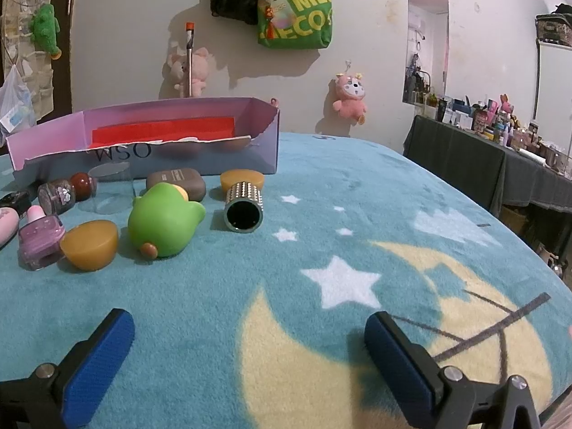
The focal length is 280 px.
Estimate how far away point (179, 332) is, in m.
0.11
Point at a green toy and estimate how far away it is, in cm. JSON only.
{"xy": [162, 219], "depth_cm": 14.5}
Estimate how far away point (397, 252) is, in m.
0.16
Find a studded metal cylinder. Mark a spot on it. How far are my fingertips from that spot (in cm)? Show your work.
Where the fingertips would meet: at (252, 310), depth ≈ 12.9 cm
Studded metal cylinder: at (242, 205), depth ≈ 18.8 cm
Forward = object depth − fingertip depth = 18.8 − 12.9 = 5.9 cm
Right of the fingertips ≈ -0.6 cm
Down from the fingertips ≈ -5.6 cm
Straight-line distance = √(forward² + right² + down²) = √(5.9² + (-0.6)² + (-5.6)²) = 8.2 cm
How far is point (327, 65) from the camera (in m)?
1.12
